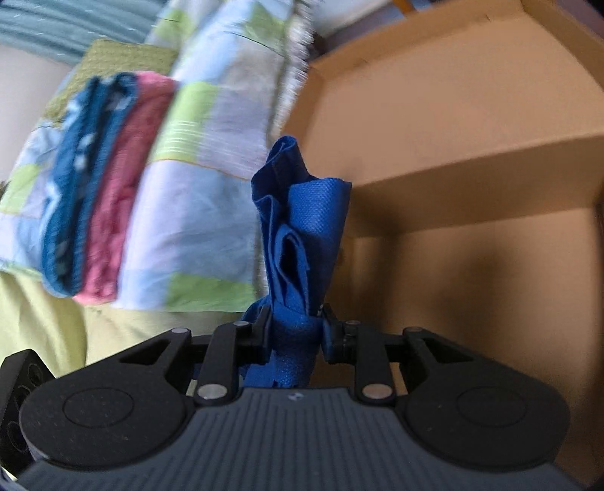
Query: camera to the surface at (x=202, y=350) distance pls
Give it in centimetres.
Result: 8.5
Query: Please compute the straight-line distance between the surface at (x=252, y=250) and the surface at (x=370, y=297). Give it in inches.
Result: 8.0
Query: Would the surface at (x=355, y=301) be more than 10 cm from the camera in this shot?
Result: Yes
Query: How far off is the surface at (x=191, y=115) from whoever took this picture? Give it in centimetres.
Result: 36.0
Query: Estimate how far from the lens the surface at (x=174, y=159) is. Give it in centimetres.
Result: 33.9
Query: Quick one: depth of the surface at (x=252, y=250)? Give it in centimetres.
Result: 39.6
